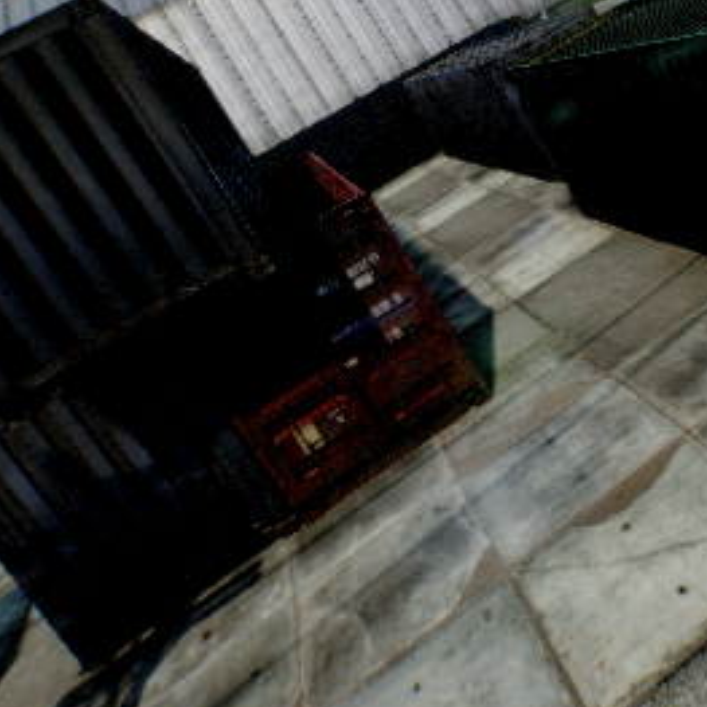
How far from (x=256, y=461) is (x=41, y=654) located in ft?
12.6

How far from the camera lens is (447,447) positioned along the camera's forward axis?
10539mm

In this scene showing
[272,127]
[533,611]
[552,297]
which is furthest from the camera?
[272,127]

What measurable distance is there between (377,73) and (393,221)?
2139cm

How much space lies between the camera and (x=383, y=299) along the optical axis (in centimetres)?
1050

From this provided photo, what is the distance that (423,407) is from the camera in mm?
10894

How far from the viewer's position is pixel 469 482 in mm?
9552

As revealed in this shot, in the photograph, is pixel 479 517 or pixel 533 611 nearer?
pixel 533 611

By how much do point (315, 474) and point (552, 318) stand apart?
3.70 metres

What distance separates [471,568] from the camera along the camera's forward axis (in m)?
8.25

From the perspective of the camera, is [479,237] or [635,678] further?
[479,237]

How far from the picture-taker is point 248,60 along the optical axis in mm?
43159

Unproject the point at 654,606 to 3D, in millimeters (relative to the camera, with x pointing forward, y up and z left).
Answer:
(6392, -1791, -2198)

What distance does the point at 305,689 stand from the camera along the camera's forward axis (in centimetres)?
839

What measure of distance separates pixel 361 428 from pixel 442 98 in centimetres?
1592

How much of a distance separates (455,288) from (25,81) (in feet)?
29.6

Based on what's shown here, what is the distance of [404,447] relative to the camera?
36.1ft

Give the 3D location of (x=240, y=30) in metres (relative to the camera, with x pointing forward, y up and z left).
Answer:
(43.06, 16.21, 5.61)

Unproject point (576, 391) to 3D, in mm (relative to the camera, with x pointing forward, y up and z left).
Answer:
(9731, -416, -2537)

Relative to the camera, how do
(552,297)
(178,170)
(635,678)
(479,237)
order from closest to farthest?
1. (635,678)
2. (178,170)
3. (552,297)
4. (479,237)

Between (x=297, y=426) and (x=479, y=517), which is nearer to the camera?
(x=479, y=517)

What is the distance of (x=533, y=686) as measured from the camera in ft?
21.6

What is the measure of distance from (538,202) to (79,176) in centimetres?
1117
